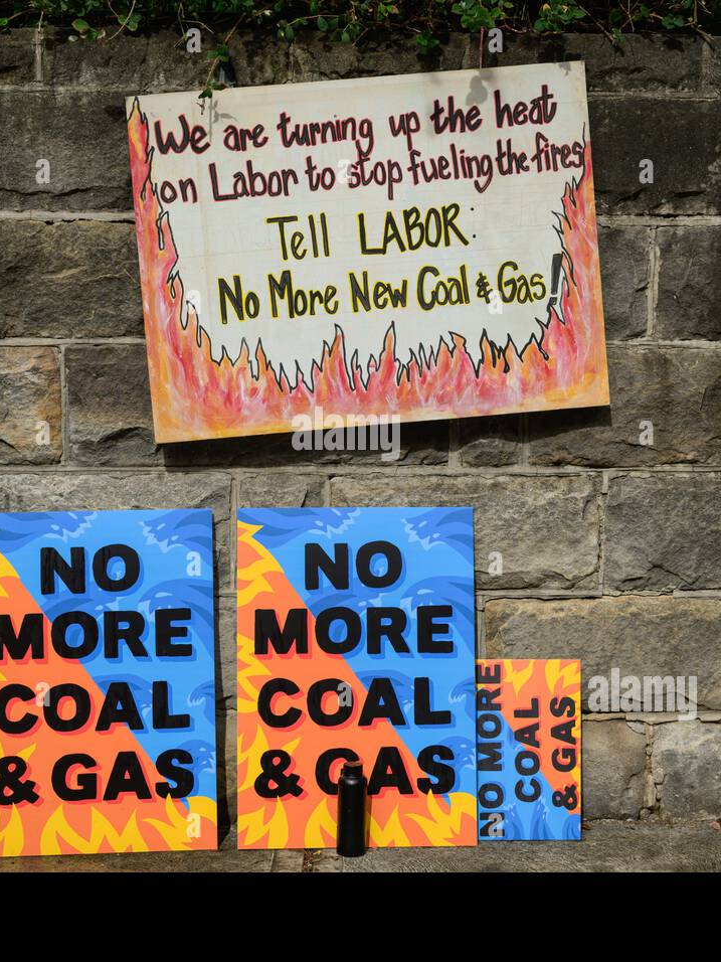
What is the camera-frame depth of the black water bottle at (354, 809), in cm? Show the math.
Opposite edges: (352, 762), (352, 858)
Actual size across the line of sight ≈ 28.7 cm
Size in the image = 858 - 762 = 96 px
Focal length ≈ 1050 px
Depth = focal length × actual size / size in the image = 1050 × 28.7 / 96 = 313.9 cm
